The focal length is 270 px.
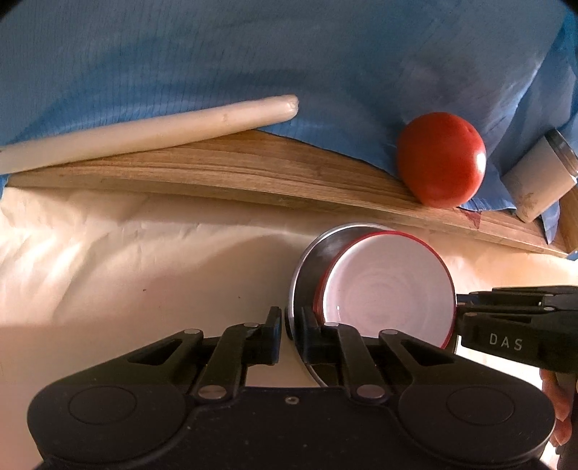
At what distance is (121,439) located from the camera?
36 millimetres

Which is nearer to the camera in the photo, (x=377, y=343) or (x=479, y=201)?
(x=377, y=343)

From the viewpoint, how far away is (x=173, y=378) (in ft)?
0.204

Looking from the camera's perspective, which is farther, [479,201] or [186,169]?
[479,201]

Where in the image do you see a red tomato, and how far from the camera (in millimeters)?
(440,159), 149 millimeters

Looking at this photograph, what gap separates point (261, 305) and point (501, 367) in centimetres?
26.7

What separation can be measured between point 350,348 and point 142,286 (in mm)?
151

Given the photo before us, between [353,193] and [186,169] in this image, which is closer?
[186,169]

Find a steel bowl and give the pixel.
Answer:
(309,269)

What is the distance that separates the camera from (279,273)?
19.7cm

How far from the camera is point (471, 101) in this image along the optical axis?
148 millimetres

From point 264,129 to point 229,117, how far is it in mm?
33

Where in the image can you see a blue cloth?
[289, 54]

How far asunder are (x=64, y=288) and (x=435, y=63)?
1.026 feet

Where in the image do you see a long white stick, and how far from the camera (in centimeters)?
(144,130), 13.5 centimeters

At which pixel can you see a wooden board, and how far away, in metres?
[216,170], 0.155 metres

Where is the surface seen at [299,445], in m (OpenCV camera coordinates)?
(0.001, 0.038, 0.043)

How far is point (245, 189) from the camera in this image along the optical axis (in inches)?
6.10

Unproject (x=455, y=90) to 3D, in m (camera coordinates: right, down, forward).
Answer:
(0.120, -0.117, 0.145)

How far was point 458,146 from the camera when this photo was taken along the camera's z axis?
14.1 centimetres

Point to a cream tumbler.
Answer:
[538, 180]

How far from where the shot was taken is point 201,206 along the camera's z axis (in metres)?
0.197

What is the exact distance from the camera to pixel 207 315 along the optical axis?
172 mm
